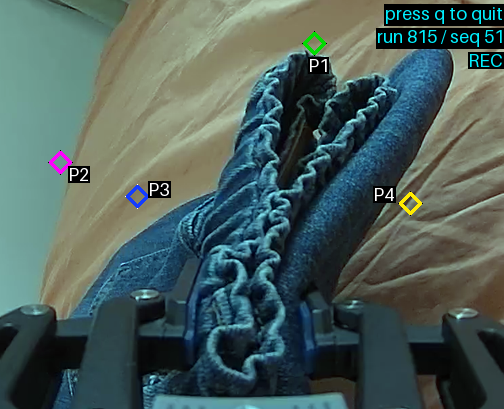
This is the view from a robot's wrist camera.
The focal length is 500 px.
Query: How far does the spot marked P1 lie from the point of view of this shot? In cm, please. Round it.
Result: Looking through the camera, the spot marked P1 is about 44 centimeters away.
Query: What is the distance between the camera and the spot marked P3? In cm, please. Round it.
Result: The distance between the camera and the spot marked P3 comes out to 62 centimeters.
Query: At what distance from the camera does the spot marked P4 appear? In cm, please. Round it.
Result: The z-distance from the camera to the spot marked P4 is 28 centimeters.
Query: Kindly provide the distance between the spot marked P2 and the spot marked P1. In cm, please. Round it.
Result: The actual distance between the spot marked P2 and the spot marked P1 is close to 131 centimeters.
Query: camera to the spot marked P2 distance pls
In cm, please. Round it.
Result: Along the camera's viewing axis, the spot marked P2 is 156 centimeters out.
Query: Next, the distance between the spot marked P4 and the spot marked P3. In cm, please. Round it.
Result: Taking depth into account, the spot marked P4 and the spot marked P3 are 41 centimeters apart.
